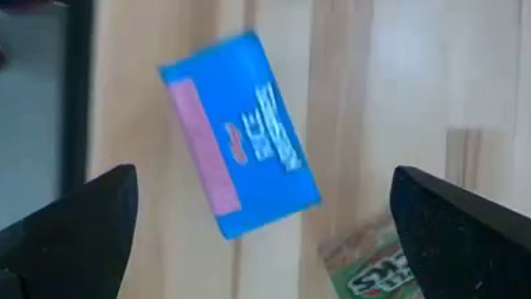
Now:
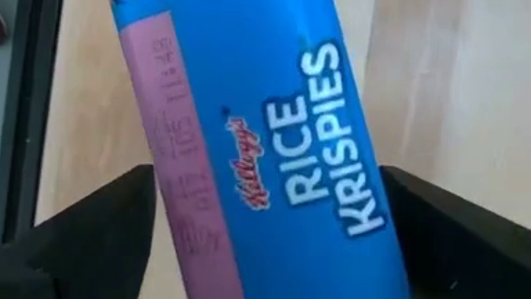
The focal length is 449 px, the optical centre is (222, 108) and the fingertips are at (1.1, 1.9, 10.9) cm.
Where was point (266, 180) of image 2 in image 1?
[246, 150]
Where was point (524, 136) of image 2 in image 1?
[419, 117]
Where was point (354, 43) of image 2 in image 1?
[298, 64]
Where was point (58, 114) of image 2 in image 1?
[100, 130]
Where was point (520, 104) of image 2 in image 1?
[415, 95]
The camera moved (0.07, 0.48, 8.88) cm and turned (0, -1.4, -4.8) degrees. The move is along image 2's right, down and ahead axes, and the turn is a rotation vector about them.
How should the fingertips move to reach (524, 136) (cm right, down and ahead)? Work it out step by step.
In image 1: (419, 117)
Lens distortion: small
With the camera's turn undone = (419, 117) rotated by (0, 1.4, 4.8) degrees = (431, 134)
Parallax in x = 431 - 524 = -93 px
Pixels from centre = 431 - 222 = 209 px
Depth = (focal length * move right - pixels from centre * move ahead) / parallax = (449 * 0.07 - 209 * 8.88) / (-93) = (31.43 - 1855.92) / (-93) = -1824.49 / (-93) = 19.6 cm
Right of the camera ≈ 13.3 cm
Down from the camera ≈ 1.2 cm
From the fingertips = (right, down, depth) - fingertips = (13.3, 1.2, 19.6) - (1.1, 1.9, 10.9) = (12.2, -0.7, 8.7) cm
Between the fingers? no
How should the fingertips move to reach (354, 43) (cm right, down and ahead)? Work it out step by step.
In image 1: (298, 64)
Lens distortion: small
With the camera's turn undone = (298, 64) rotated by (0, 1.4, 4.8) degrees = (313, 71)
Parallax in x = 313 - 354 = -41 px
Pixels from centre = 313 - 222 = 91 px
Depth = (focal length * move right - pixels from centre * move ahead) / parallax = (449 * 0.07 - 91 * 8.88) / (-41) = (31.43 - 808.08) / (-41) = -776.65 / (-41) = 18.9 cm
Right of the camera = (x - centre x) * depth / focal length = (354 - 222) * 18.9 / 449 = 5.6 cm
Down from the camera = (y - centre y) * depth / focal length = (43 - 108) * 18.9 / 449 = -2.7 cm
From the fingertips = (right, down, depth) - fingertips = (5.6, -2.7, 18.9) - (1.1, 1.9, 10.9) = (4.5, -4.6, 8.0) cm
Between the fingers? no
